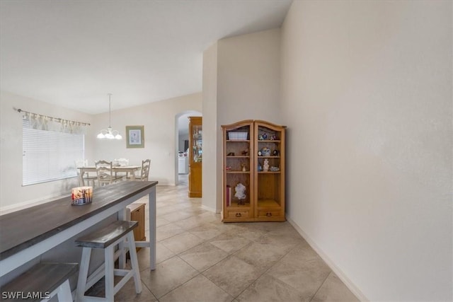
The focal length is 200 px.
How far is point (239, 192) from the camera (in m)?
3.285
